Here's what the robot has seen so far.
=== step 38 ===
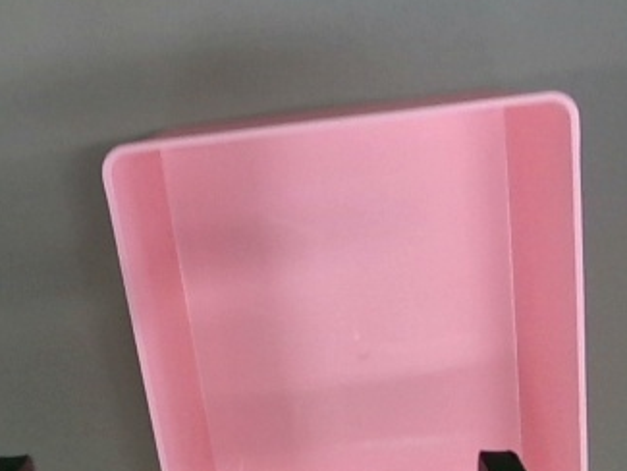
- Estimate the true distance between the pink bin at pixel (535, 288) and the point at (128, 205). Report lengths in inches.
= 9.8
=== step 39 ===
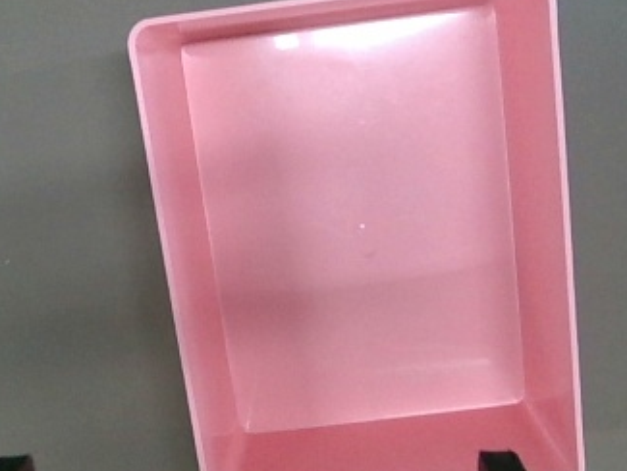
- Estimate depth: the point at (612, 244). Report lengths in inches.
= 21.2
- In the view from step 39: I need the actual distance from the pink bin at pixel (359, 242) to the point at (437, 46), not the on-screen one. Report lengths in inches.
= 5.8
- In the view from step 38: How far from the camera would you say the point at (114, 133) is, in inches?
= 18.2
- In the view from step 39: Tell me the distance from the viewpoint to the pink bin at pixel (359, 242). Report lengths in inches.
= 21.2
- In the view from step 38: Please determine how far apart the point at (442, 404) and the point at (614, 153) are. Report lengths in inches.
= 8.0
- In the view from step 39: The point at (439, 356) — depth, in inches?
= 22.1
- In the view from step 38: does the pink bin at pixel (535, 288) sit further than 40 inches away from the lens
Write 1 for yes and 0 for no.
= 0
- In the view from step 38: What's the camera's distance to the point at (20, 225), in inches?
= 18.8
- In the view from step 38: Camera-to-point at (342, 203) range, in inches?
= 18.9
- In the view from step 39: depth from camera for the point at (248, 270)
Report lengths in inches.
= 21.6
